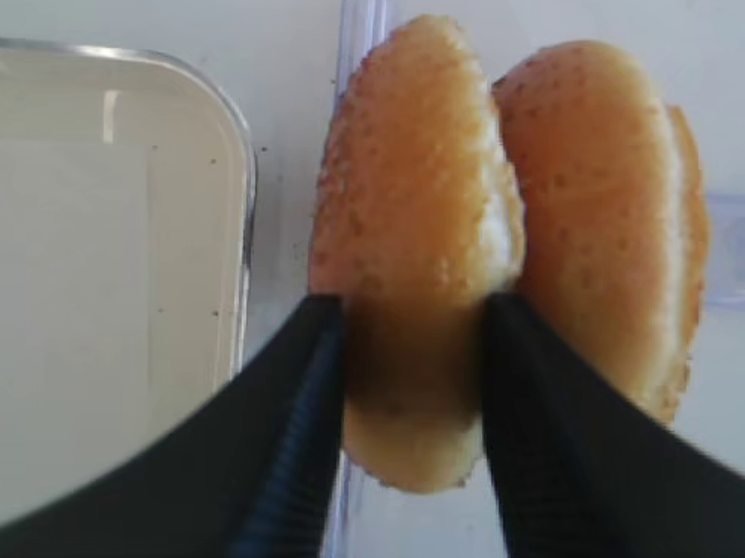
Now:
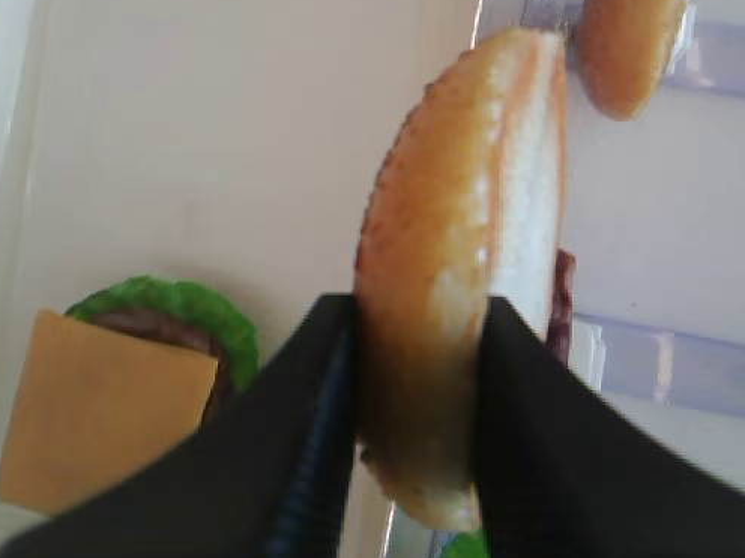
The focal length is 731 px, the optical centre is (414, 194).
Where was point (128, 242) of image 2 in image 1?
out of view
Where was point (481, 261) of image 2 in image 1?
moved
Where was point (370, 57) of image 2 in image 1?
[73, 279]
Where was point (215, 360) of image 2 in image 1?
out of view
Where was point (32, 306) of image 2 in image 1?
out of view
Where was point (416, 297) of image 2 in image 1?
moved
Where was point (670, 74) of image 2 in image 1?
hidden
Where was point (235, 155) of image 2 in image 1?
out of view
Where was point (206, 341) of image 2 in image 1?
out of view
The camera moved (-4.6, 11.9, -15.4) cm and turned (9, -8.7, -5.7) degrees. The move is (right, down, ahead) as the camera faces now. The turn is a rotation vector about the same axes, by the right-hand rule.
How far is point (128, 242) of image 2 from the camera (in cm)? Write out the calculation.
Match in image 1: out of view, so can't triangulate
Depth ≈ 38.1 cm
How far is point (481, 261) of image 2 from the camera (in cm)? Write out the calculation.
Match in image 1: it moved, so can't triangulate
Depth ≈ 10.8 cm
